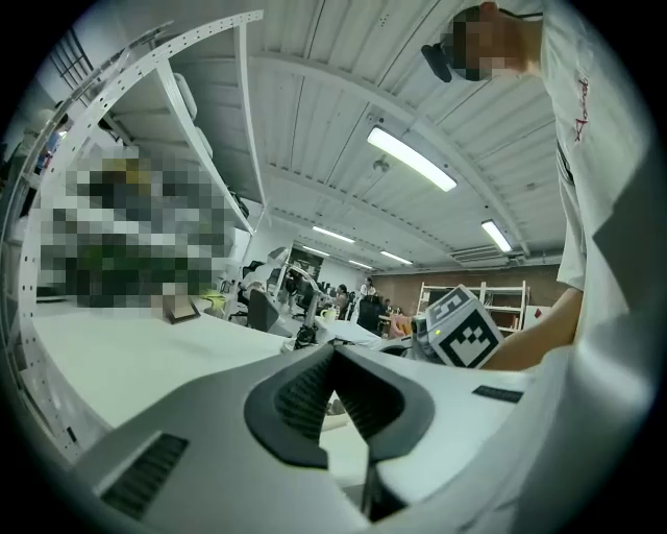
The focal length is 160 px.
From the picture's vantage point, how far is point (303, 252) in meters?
4.60

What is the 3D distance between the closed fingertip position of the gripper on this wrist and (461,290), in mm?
156

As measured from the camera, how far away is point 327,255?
14.797ft

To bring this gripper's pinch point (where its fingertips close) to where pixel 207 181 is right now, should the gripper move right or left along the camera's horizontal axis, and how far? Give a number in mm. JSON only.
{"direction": "left", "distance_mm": 788}

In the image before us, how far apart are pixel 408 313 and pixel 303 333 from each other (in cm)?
496.1

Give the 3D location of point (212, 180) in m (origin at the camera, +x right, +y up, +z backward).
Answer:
(-0.663, 0.459, -0.680)

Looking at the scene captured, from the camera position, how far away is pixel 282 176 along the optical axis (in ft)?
8.46

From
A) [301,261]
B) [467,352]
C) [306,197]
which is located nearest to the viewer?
[467,352]

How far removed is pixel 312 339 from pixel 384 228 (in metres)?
3.77

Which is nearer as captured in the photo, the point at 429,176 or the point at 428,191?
the point at 429,176

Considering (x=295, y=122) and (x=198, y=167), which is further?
(x=295, y=122)

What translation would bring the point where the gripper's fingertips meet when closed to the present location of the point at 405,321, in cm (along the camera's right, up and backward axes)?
(158.0, -119.6, -302.2)

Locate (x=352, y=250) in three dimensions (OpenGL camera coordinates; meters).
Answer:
(0.589, 0.402, -4.607)

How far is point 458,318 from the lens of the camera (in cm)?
12.2

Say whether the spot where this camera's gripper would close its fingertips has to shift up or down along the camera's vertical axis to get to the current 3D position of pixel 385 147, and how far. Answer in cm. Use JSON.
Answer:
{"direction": "up", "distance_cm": 124.2}

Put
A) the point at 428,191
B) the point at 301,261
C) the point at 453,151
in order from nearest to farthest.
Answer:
the point at 453,151 < the point at 428,191 < the point at 301,261

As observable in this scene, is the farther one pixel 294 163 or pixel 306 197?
pixel 306 197

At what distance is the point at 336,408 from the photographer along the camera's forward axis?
0.26 metres

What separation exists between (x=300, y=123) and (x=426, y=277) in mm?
5087

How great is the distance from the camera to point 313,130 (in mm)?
1701

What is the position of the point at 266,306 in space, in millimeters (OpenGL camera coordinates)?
(-614, -385, -1363)

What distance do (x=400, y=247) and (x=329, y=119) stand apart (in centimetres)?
387.2

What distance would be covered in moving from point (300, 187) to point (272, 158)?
2.433ft

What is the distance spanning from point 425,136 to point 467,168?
2.135 ft

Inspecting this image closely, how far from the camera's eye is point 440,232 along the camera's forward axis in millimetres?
3172

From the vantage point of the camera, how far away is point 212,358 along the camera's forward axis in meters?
0.31

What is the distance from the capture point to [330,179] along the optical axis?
264.6 centimetres
